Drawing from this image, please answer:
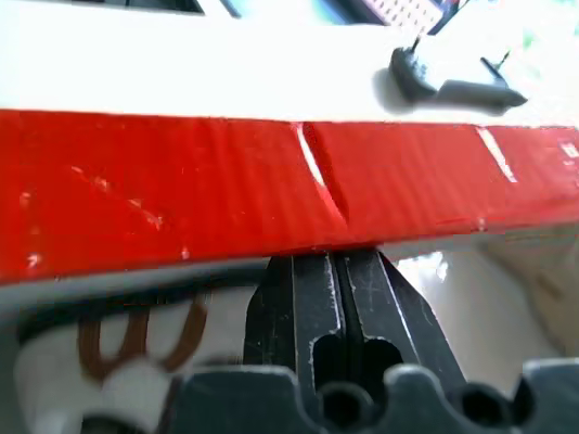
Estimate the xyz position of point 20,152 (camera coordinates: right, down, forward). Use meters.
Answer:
(-0.043, -0.010, 0.068)

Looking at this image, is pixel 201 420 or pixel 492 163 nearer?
pixel 201 420

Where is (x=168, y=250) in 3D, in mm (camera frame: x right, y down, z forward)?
(-20, 5, 69)

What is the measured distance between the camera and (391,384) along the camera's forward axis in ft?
0.202

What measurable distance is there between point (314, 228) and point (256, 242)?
0.011m

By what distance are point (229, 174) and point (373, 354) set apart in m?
0.040

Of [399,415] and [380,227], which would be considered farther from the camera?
[380,227]

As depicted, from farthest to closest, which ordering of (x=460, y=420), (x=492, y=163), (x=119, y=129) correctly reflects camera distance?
(x=492, y=163)
(x=119, y=129)
(x=460, y=420)

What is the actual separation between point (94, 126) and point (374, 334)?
0.058 meters

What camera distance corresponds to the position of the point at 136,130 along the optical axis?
0.248 feet

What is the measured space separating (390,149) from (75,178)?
0.209ft

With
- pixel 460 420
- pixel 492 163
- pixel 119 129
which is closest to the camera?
pixel 460 420

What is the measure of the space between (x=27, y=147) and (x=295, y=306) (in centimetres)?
5.0

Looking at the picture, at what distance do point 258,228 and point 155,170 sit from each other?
20 millimetres

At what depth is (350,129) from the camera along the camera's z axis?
94mm

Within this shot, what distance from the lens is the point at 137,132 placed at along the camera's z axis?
0.075 m

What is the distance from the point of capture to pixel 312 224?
0.079m

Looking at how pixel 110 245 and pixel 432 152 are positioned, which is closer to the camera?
pixel 110 245

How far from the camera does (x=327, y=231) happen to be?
0.259 ft

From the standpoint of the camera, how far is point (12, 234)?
0.210ft

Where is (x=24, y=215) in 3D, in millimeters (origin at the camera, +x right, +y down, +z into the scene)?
(-40, 0, 65)

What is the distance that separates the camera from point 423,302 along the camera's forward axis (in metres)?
0.073

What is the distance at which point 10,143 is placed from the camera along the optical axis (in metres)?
0.068
